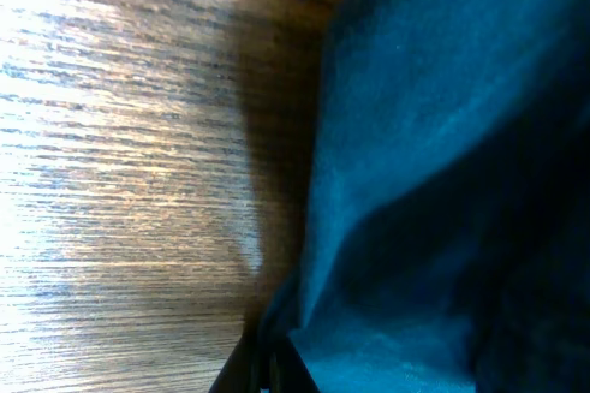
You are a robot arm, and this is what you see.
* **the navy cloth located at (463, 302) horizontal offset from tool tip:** 5.5 cm to the right.
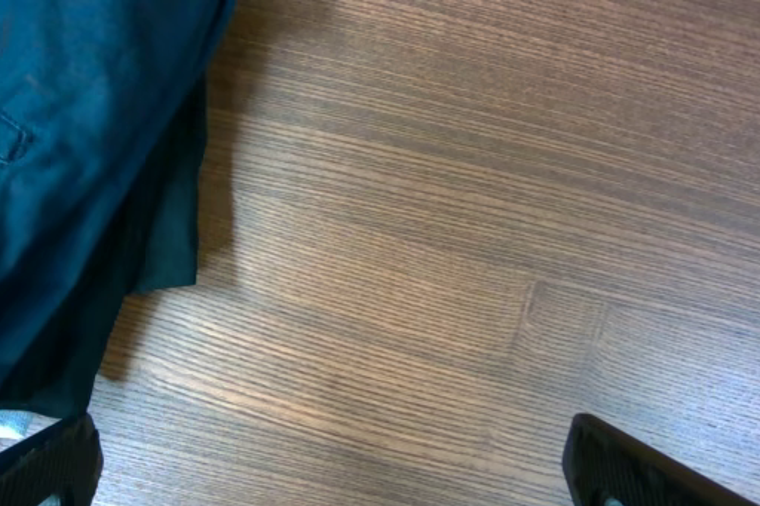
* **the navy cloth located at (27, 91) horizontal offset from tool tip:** 9.5 cm to the left.
